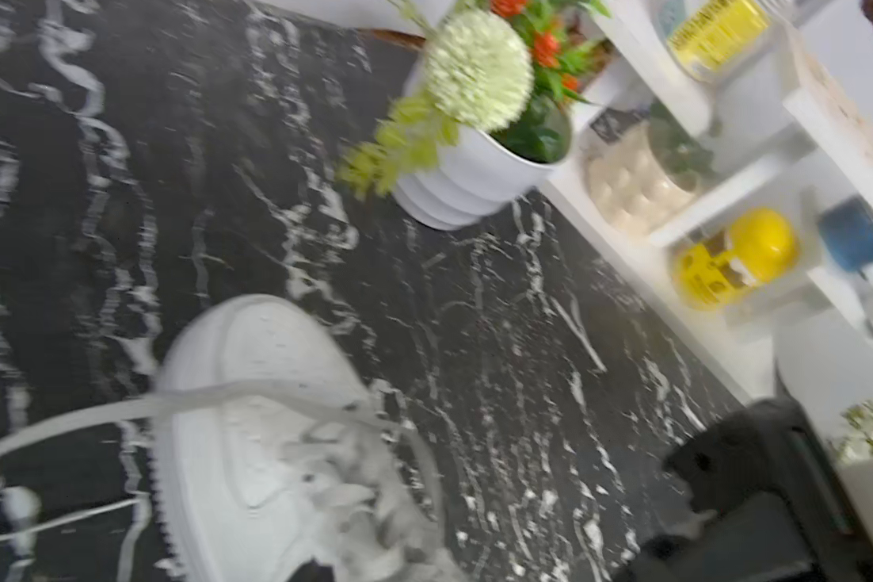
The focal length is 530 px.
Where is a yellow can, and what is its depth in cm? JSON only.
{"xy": [746, 254], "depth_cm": 54.6}
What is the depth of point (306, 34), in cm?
45.0
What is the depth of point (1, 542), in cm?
21.9
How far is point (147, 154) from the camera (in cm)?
32.4
